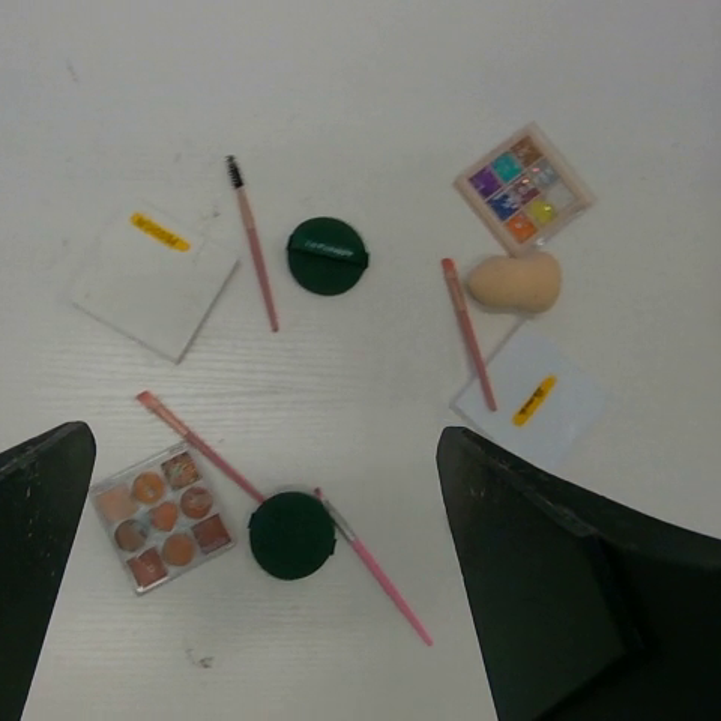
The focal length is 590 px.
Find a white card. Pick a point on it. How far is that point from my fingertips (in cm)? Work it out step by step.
Where the fingertips would meet: at (265, 437), depth: about 14.9 cm
White card: at (549, 401), depth: about 37.9 cm
Forward = object depth - fingertip depth = 37.9 - 14.9 = 23.0 cm
Right of the fingertips: about 17.5 cm
Down from the fingertips: about 0.4 cm
Straight-line distance = sqrt(forward^2 + right^2 + down^2) = sqrt(23.0^2 + 17.5^2 + 0.4^2) = 28.9 cm
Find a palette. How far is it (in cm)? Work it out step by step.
Position in the image: (524, 191)
Edge pixels: (493, 152), (557, 232)
Size in the image = sqrt((557 - 493)^2 + (232 - 152)^2) = 102 px
Actual size: about 7.0 cm
Distance = focal length * actual size / size in the image = 590 * 7.0 / 102 = 40.5 cm
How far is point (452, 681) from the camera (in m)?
0.357
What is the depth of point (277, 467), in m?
0.362
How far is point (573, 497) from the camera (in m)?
0.094
